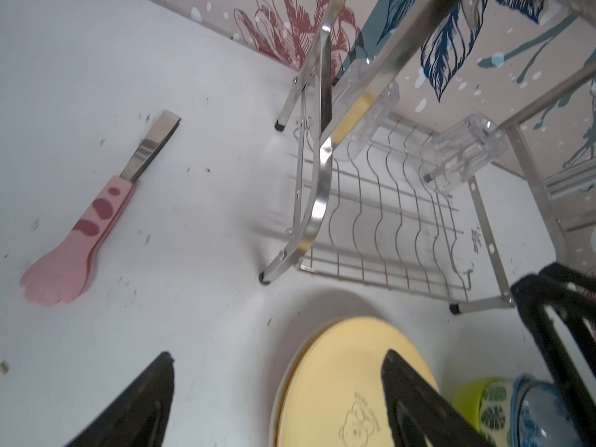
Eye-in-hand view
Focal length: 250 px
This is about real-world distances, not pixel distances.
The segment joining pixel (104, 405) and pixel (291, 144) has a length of 35.9 centimeters.
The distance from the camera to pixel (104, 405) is 20.1 centimeters.
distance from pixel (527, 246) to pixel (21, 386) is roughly 80.3 centimeters
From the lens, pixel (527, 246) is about 57.3 centimeters away.
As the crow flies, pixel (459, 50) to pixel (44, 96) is 64.3 centimeters.
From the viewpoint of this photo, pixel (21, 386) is 18.2 centimeters away.
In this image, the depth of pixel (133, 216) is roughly 26.0 centimeters.
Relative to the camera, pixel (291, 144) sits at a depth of 39.6 centimeters.
